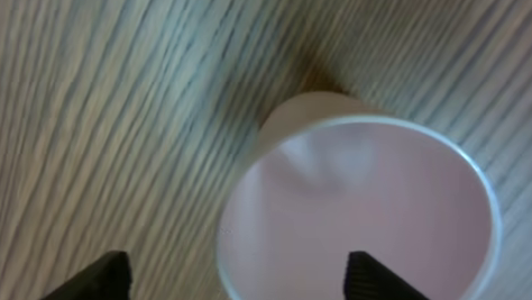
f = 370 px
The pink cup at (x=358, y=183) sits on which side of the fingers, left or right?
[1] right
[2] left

[1]

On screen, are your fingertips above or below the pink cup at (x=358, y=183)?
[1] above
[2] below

[2]

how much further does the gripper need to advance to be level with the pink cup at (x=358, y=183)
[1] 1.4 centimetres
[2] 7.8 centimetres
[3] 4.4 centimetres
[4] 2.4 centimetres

[2]

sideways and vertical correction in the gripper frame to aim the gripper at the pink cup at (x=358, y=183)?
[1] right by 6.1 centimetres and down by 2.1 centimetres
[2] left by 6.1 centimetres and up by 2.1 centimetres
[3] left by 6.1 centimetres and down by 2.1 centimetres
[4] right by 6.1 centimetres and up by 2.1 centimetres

[1]

